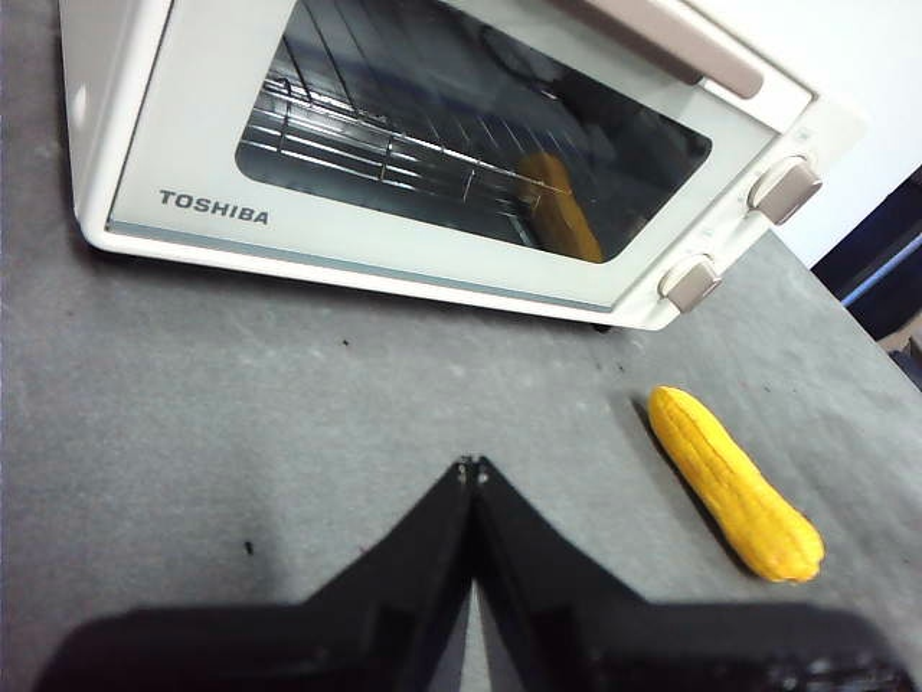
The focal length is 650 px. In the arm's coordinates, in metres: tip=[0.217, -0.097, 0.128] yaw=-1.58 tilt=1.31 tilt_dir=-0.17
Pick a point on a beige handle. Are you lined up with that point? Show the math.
Beige handle: at (649, 28)
Spot straight below the gripper: below the image
Error right in the image: about 0.028 m
Error up in the image: about 0.170 m
Image right, in the arm's axes = (cos(yaw), sin(yaw)) = (cos(-1.58), sin(-1.58)) = (-0.009, -1.000)
Image up, in the arm's axes = (-sin(yaw), cos(yaw)) = (1.000, -0.009)
Move = error right * image right + error up * image up = 0.028 * (-0.009, -1.000) + 0.170 * (1.000, -0.009) = (0.170, -0.030) m
Target = tip + move = (0.217, -0.097) + (0.170, -0.030) = (0.387, -0.127) m
Length of the move = sqrt(0.170^2 + (-0.030)^2) = 0.173 m
Lined up (within 0.02 m)? 0.173 >= 0.02, so no
